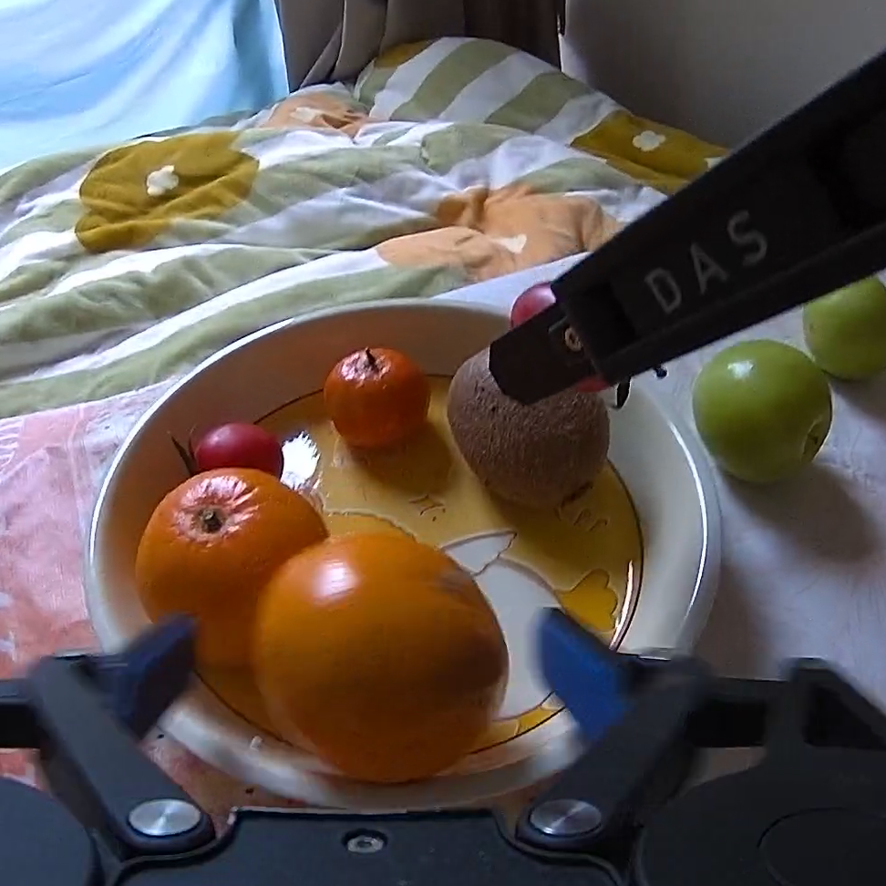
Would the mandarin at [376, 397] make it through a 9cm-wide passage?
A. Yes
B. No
A.
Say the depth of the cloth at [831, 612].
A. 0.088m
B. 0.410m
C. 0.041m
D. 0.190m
D.
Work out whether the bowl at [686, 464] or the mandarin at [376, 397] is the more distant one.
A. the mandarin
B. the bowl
A.
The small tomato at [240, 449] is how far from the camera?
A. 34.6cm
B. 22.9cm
B.
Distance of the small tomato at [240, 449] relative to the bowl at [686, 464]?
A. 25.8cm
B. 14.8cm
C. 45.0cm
B.
